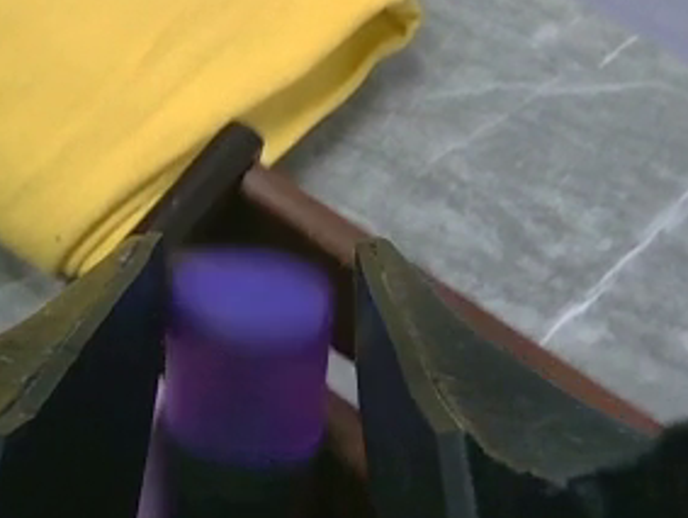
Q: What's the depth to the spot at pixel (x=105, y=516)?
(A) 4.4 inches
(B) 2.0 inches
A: A
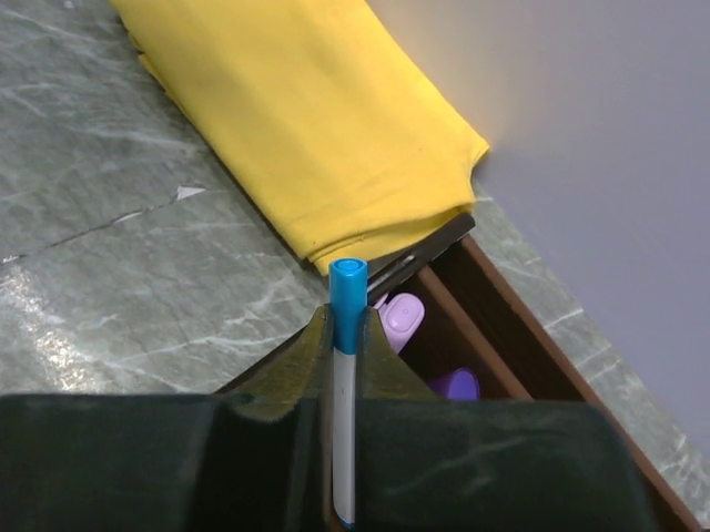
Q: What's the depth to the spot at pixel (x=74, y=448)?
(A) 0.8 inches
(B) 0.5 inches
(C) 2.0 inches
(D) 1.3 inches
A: D
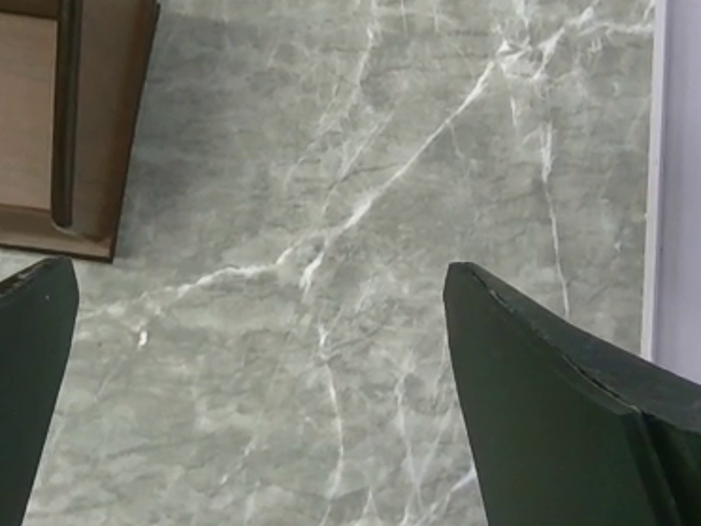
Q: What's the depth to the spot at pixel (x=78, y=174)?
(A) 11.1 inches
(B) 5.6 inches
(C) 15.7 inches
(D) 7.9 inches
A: A
